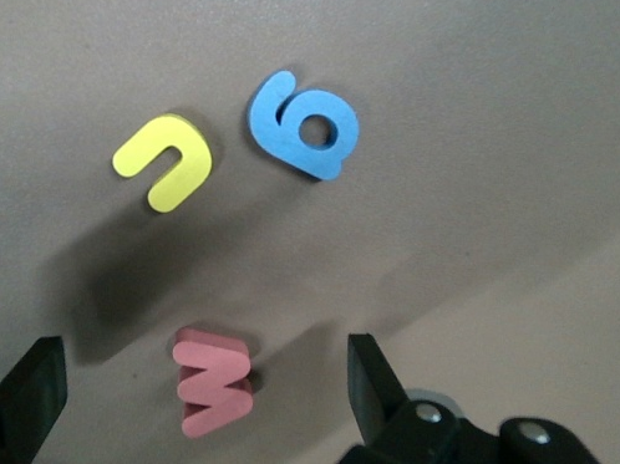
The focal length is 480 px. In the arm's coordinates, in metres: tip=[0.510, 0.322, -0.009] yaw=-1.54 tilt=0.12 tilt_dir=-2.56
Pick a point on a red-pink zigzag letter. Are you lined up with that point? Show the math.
Red-pink zigzag letter: at (216, 392)
Where the gripper would land: (207, 342)
Gap right in the picture ≈ 0.002 m
Gap up in the picture ≈ -0.013 m
Picture right, in the arm's axes = (cos(yaw), sin(yaw)) = (cos(-1.54), sin(-1.54)) = (0.031, -1.000)
Picture up, in the arm's axes = (-sin(yaw), cos(yaw)) = (1.000, 0.031)
Move = gap right × picture right + gap up × picture up = 0.002 × (0.031, -1.000) + (-0.013) × (1.000, 0.031) = (-0.013, -0.002) m
Target = tip + move = (0.510, 0.322) + (-0.013, -0.002) = (0.497, 0.320) m
Distance to move = √((-0.013)² + (-0.002)²) = 0.013 m
Lined up (within 0.02 m)? 0.013 < 0.02, so yes
